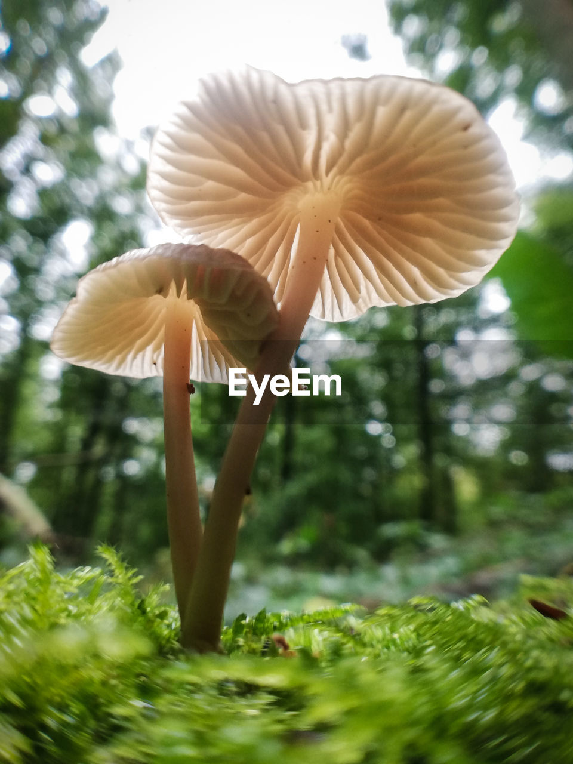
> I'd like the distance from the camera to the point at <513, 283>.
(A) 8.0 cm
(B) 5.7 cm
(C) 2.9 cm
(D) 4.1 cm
(A) 8.0 cm
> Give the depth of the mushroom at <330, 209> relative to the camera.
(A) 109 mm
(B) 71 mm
(B) 71 mm
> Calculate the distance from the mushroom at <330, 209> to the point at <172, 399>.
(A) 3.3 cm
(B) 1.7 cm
(A) 3.3 cm
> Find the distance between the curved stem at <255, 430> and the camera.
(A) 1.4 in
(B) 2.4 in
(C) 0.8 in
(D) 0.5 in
(B) 2.4 in
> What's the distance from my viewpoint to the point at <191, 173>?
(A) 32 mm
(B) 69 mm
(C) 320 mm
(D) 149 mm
(B) 69 mm
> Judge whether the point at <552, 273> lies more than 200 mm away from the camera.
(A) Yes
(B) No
(B) No
